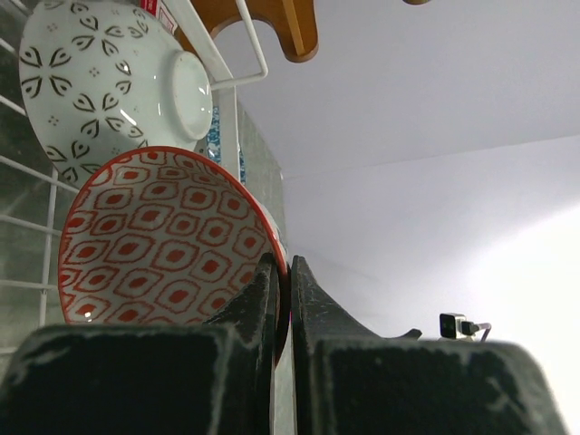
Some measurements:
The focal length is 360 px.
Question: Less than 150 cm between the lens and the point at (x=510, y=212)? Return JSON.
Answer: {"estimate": true}

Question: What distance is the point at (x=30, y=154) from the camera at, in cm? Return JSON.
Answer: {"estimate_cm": 20.8}

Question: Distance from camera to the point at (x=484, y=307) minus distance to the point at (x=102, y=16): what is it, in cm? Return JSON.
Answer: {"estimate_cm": 72.4}

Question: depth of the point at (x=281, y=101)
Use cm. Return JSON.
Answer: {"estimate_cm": 69.9}

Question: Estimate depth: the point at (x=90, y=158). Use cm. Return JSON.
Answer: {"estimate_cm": 15.7}

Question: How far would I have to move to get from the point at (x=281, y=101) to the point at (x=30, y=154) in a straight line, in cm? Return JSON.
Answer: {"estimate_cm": 54.6}

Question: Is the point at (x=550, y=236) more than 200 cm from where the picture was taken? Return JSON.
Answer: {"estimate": false}

